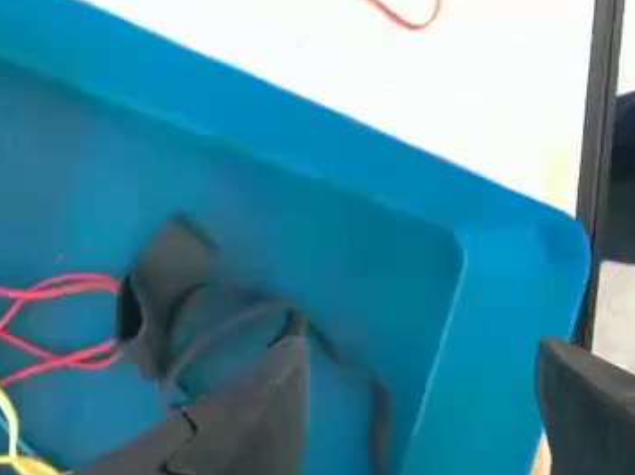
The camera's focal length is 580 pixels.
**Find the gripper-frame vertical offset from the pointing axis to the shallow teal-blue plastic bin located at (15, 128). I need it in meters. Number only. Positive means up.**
0.032

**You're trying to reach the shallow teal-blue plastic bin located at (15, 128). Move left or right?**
left

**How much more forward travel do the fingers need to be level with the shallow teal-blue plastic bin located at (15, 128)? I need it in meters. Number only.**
0.095

